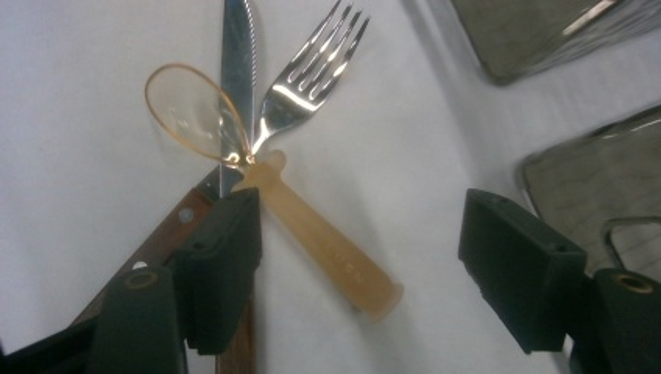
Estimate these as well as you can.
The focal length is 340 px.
The distance between the camera and the wood-handled knife at (236, 53) comes out to 15.7 cm.
From where the picture was taken, the point at (455, 326) is about 15.2 cm away.
Measured from the camera, the point at (326, 80) is 16.2 cm away.
Along the camera's viewing axis, the point at (348, 225) is 15.4 cm out.
The difference in camera distance, the point at (184, 206) minus the point at (558, 261), is 7.2 cm.
